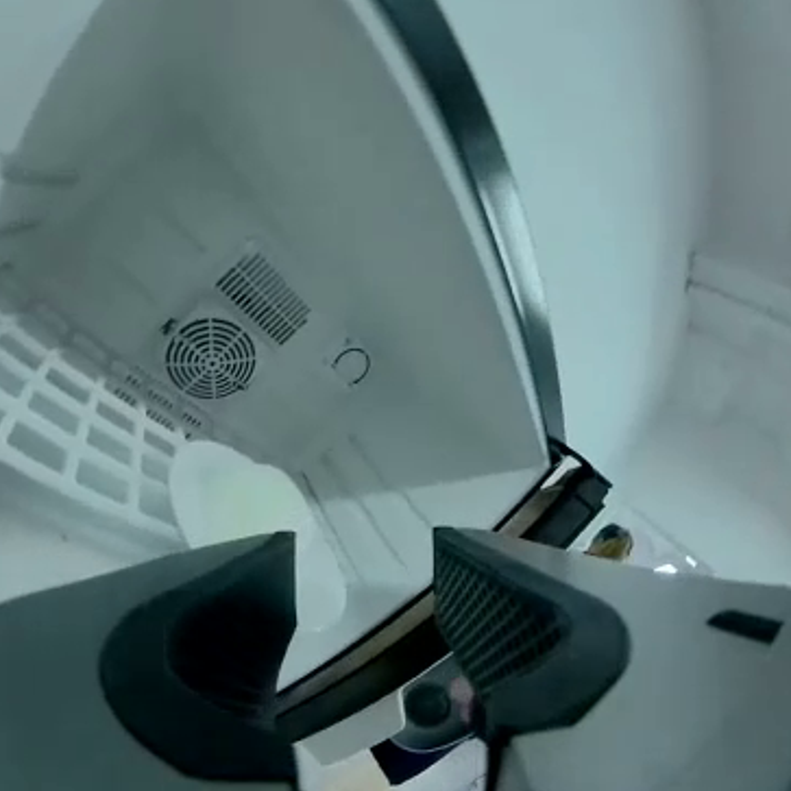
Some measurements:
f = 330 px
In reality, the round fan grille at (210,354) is three inches wide.
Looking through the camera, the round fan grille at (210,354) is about eleven inches away.
